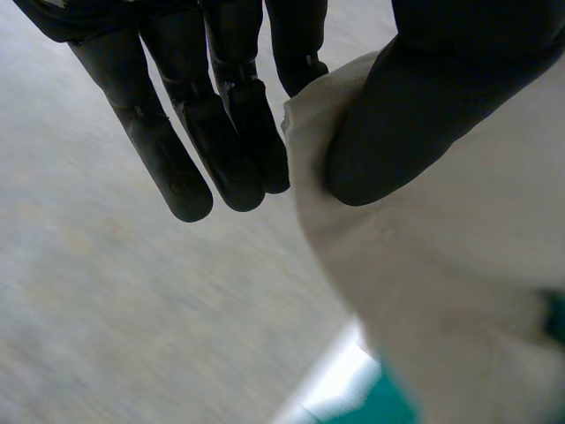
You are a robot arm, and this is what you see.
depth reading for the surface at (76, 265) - 0.551 m
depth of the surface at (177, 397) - 0.544 m
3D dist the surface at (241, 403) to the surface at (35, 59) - 0.677 m
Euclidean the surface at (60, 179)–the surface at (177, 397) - 0.402 m
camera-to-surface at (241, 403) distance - 0.557 m
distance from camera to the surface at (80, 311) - 0.542 m
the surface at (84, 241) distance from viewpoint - 0.559 m
